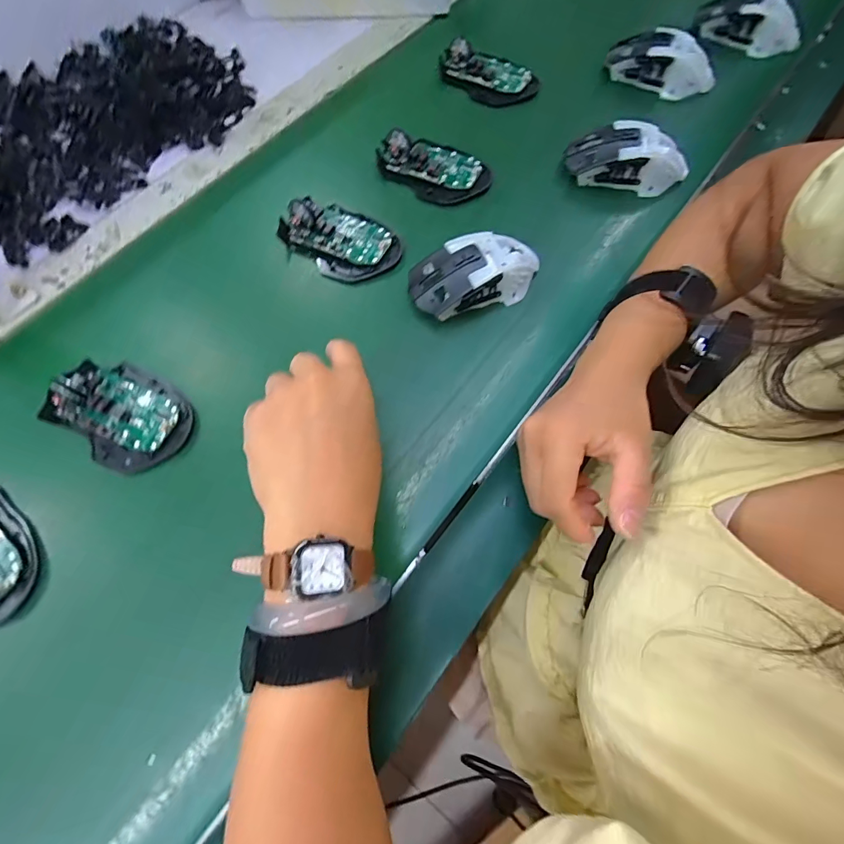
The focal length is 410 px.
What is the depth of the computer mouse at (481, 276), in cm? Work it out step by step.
Opposite edges: (408, 289), (539, 258)
Actual size ≈ 11.2 cm
Size in the image = √((539 - 408)² + (289 - 258)²) = 135 px
Distance from the camera = focal length · actual size / size in the image = 410 · 11.2 / 135 = 34.0 cm
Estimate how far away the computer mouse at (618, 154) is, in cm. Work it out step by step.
Opposite edges: (565, 150), (688, 173)
Actual size ≈ 12.0 cm
Size in the image = √((688 - 565)² + (173 - 150)²) = 125 px
Distance from the camera = focal length · actual size / size in the image = 410 · 12.0 / 125 = 39.4 cm
